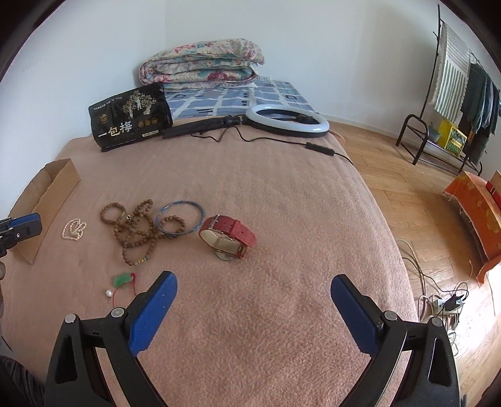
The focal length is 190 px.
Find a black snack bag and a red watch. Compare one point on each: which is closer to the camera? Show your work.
Black snack bag: pixel (136, 115), depth: about 39.2 cm
Red watch: pixel (239, 238), depth: about 19.1 cm
Depths: 19.1 < 39.2
Closer: red watch
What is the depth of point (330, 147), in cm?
43.5
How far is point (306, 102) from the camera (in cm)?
78.8
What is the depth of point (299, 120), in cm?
53.3
